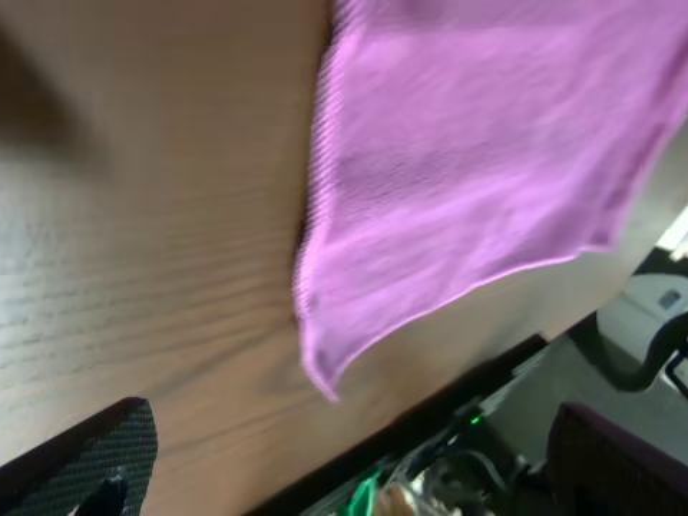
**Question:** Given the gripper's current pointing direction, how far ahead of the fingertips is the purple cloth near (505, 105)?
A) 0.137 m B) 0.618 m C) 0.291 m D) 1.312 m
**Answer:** A

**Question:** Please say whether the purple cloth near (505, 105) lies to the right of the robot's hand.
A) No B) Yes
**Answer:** B

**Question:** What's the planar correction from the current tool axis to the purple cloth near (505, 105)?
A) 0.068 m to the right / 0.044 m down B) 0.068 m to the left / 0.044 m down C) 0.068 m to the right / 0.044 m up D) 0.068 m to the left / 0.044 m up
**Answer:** C

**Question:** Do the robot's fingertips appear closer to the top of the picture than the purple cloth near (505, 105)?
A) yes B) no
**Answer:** B

